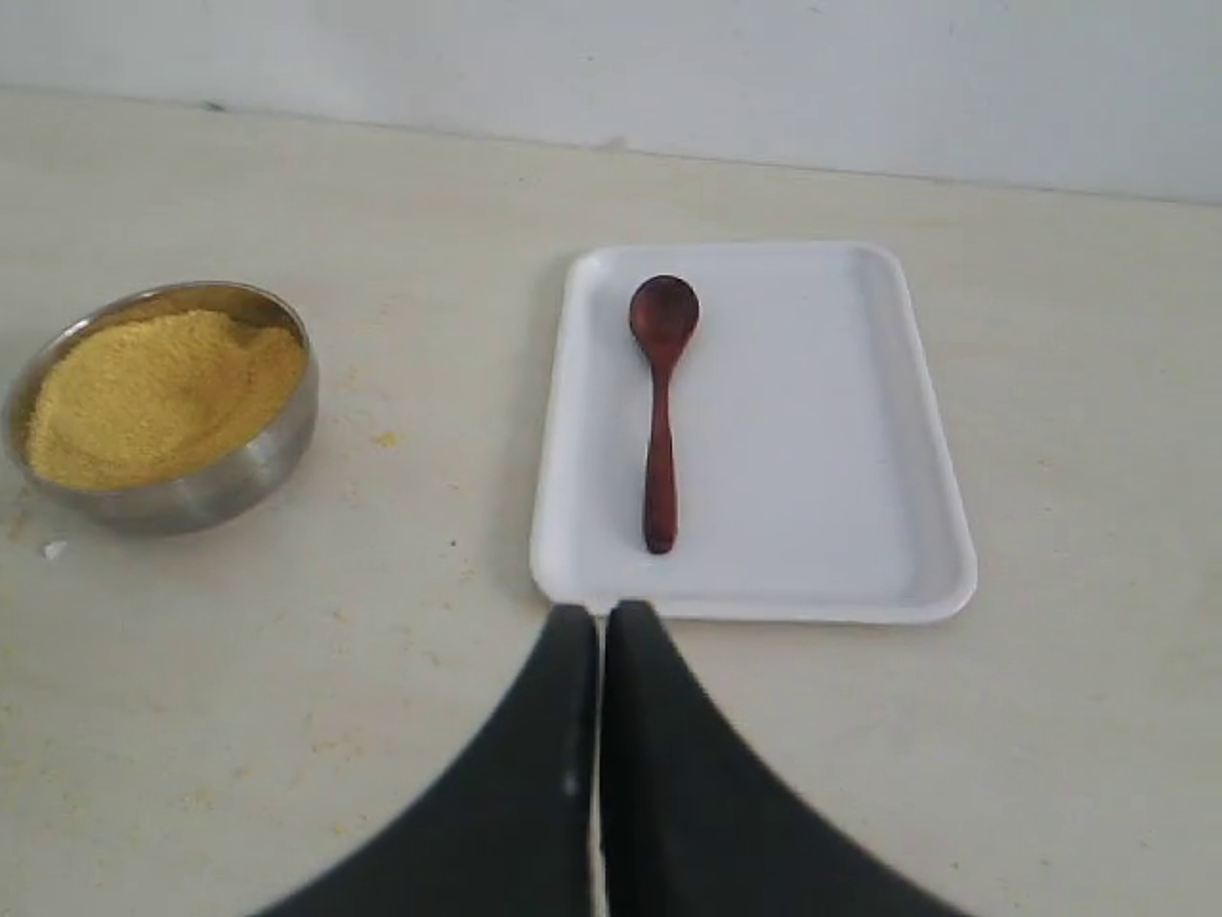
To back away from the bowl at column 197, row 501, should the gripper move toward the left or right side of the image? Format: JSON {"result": "right"}
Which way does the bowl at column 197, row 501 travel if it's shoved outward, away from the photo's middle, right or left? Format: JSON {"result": "left"}
